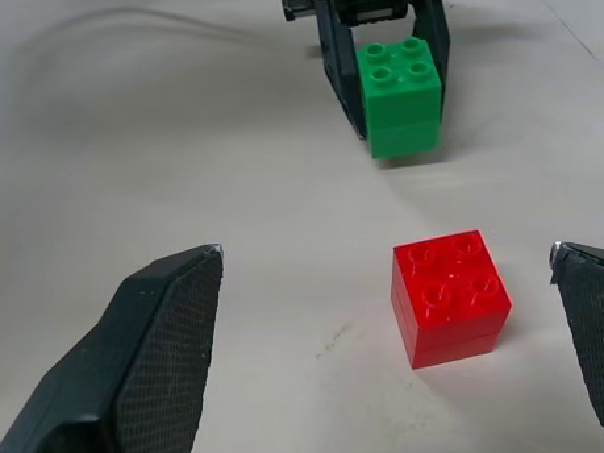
Question: With pixel columns counted from the left edge, is the centre column minus the red cube at (452, 302)'s column negative or positive?
Answer: Negative

Question: Which is safer from a crop that removes the bottom part of the photo, the red cube at (452, 302) or the green cube at (399, 74)?
Answer: The green cube

Question: Suppose a robot drags the green cube at (399, 74) a little to the right. Relative to the image, is that away from the centre or toward the centre?
Answer: Away from the centre

